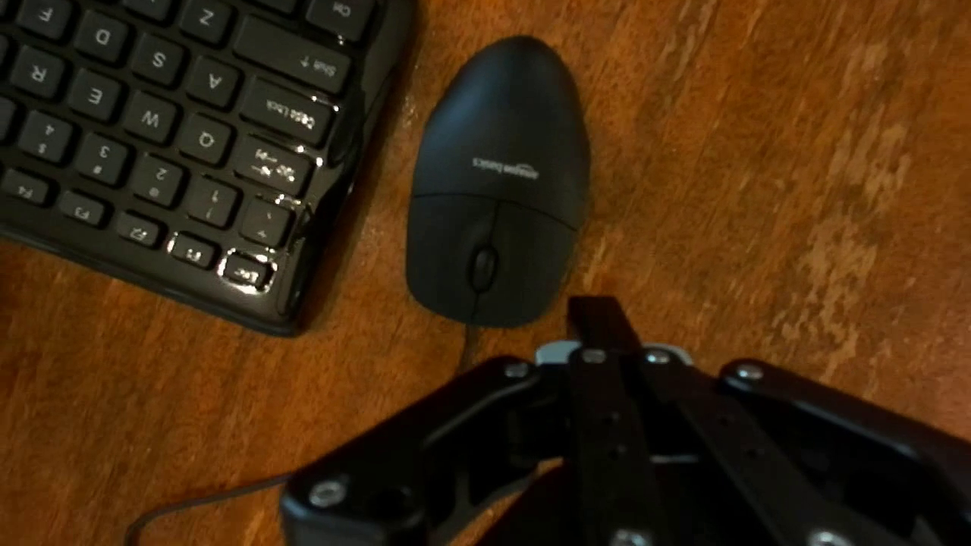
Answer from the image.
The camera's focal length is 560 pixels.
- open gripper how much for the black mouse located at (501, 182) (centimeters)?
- Roughly 6.1 centimeters.
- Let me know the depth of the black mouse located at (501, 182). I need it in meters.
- Roughly 0.181 meters.
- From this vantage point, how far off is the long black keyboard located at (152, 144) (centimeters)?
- That's 18.8 centimeters.
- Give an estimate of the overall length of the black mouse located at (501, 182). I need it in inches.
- Approximately 4.1 inches.
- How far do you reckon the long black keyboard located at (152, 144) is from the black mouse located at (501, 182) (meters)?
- Straight line: 0.118 meters.
